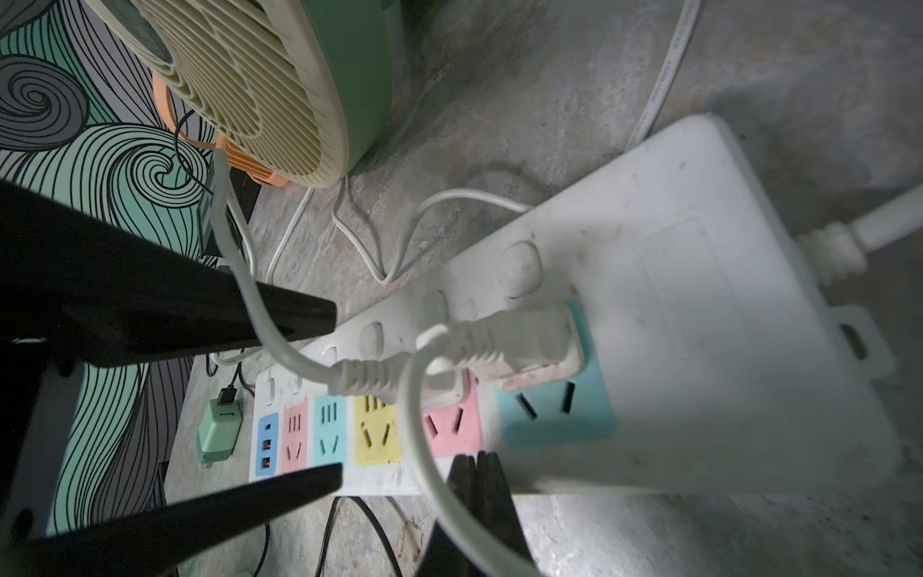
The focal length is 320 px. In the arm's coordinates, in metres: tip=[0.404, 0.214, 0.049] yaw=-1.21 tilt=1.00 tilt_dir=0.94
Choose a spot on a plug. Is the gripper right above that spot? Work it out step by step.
Plug: pixel (520, 349)
Going straight down, the gripper lands at: (541, 453)
Error right in the image ≈ 0.022 m (measured in the arm's xy plane; from this camera angle, the point appears left of the landing spot)
Error up in the image ≈ 0.030 m
Image right, in the arm's axes = (cos(yaw), sin(yaw)) = (cos(-1.21), sin(-1.21)) = (0.353, -0.936)
Image up, in the arm's axes = (-sin(yaw), cos(yaw)) = (0.936, 0.353)
Move = error right × image right + error up × image up = 0.022 × (0.353, -0.936) + 0.030 × (0.936, 0.353) = (0.036, -0.010) m
Goal = tip + move = (0.404, 0.214) + (0.036, -0.010) = (0.440, 0.204) m
Length of the move = √(0.036² + (-0.010)²) = 0.037 m
Lined up (within 0.02 m)? 0.037 ≥ 0.02, so no
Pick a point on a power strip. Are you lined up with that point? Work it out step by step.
Power strip: pixel (719, 395)
Going straight down, the gripper lands at: (541, 453)
Error right in the image ≈ 0.062 m
Error up in the image ≈ 0.019 m
Image right, in the arm's axes = (cos(yaw), sin(yaw)) = (cos(-1.21), sin(-1.21)) = (0.353, -0.936)
Image up, in the arm's axes = (-sin(yaw), cos(yaw)) = (0.936, 0.353)
Move = error right × image right + error up × image up = 0.062 × (0.353, -0.936) + 0.019 × (0.936, 0.353) = (0.040, -0.051) m
Goal = tip + move = (0.404, 0.214) + (0.040, -0.051) = (0.444, 0.163) m
Length of the move = √(0.040² + (-0.051)²) = 0.065 m
Lined up (within 0.02 m)? 0.065 ≥ 0.02, so no
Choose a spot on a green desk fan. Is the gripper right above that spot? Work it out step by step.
Green desk fan: pixel (280, 68)
Going straight down, the gripper lands at: (541, 453)
Error right in the image ≈ -0.076 m
Error up in the image ≈ 0.157 m
Image right, in the arm's axes = (cos(yaw), sin(yaw)) = (cos(-1.21), sin(-1.21)) = (0.353, -0.936)
Image up, in the arm's axes = (-sin(yaw), cos(yaw)) = (0.936, 0.353)
Move = error right × image right + error up × image up = -0.076 × (0.353, -0.936) + 0.157 × (0.936, 0.353) = (0.120, 0.127) m
Goal = tip + move = (0.404, 0.214) + (0.120, 0.127) = (0.524, 0.341) m
Length of the move = √(0.120² + 0.127²) = 0.175 m
Lined up (within 0.02 m)? 0.175 ≥ 0.02, so no
